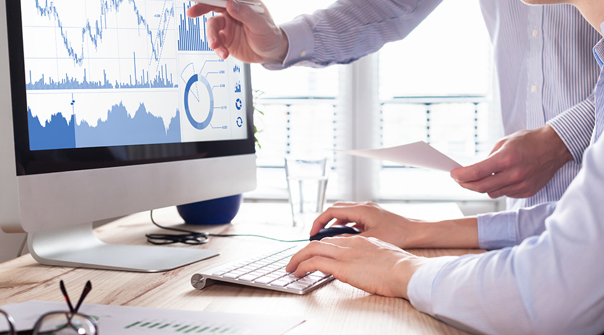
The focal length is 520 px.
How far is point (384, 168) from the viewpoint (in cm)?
274

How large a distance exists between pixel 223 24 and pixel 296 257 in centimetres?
61

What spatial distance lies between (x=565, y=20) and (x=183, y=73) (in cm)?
89

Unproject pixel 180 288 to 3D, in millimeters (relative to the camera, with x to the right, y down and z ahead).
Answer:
(-173, 173, 742)

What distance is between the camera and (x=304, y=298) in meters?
0.68

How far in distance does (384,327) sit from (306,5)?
2.36m

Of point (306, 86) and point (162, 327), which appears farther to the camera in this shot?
point (306, 86)

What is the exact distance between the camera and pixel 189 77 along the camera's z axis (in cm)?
105

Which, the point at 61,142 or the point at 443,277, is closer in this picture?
the point at 443,277

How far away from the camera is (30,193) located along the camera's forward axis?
0.77m

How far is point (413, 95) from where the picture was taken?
2716 millimetres

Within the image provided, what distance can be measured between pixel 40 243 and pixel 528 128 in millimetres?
1136

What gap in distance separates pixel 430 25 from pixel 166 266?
218 cm

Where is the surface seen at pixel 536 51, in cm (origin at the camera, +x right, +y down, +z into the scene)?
(58, -29, 129)

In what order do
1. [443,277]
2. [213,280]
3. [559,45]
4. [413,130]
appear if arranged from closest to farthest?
1. [443,277]
2. [213,280]
3. [559,45]
4. [413,130]

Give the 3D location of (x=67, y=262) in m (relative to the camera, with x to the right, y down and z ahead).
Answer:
(-0.40, 0.16, 0.89)

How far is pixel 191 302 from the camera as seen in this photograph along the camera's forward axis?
26.3 inches

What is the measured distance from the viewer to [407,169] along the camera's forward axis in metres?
2.74

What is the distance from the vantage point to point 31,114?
778 millimetres

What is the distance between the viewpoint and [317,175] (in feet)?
4.34

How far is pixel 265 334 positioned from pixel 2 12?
1.96 ft

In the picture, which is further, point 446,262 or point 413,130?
point 413,130

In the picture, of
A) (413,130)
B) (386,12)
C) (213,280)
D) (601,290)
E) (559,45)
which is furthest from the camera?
(413,130)
